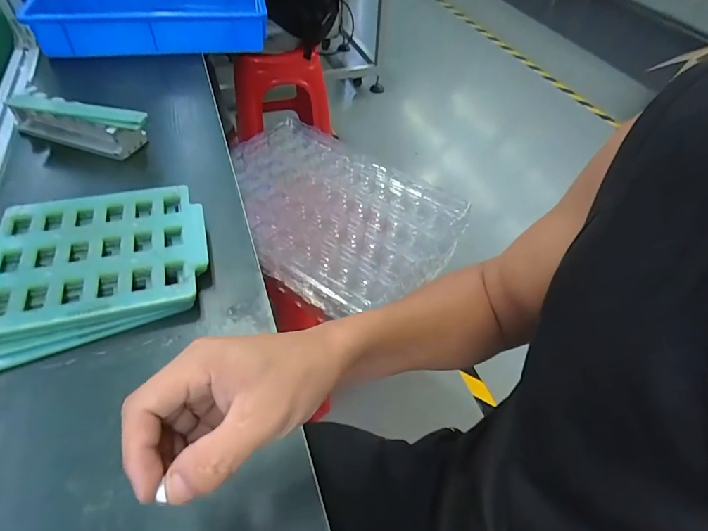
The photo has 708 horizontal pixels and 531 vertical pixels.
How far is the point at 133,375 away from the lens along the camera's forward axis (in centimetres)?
37.9

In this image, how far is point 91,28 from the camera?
75.5cm

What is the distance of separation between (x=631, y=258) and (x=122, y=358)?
415 mm

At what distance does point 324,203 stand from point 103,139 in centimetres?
39.6

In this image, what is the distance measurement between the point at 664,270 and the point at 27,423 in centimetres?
46.0

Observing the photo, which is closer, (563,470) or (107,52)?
(563,470)

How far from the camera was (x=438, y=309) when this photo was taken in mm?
346

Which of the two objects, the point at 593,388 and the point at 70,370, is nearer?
the point at 593,388

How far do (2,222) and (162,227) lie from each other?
17.8 centimetres

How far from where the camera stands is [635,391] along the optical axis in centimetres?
19.8

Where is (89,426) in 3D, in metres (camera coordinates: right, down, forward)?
(-0.225, 0.137, 0.347)

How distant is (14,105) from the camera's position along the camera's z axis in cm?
57.4

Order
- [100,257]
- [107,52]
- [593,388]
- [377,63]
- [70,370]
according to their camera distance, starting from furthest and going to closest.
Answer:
1. [377,63]
2. [107,52]
3. [100,257]
4. [70,370]
5. [593,388]

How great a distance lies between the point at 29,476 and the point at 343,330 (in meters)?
0.276

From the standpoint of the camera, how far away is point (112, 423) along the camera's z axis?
353 millimetres

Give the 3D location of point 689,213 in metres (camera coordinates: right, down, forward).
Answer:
(0.152, -0.024, 0.185)

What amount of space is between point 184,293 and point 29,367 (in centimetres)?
14.7

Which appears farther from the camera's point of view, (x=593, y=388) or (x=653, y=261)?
(x=593, y=388)

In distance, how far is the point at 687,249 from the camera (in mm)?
183

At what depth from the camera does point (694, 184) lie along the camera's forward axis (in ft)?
0.611

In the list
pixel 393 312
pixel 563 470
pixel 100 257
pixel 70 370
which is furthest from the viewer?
pixel 100 257

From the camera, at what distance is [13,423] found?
0.340 m

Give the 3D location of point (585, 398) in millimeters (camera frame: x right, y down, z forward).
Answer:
(130, 75, 231)
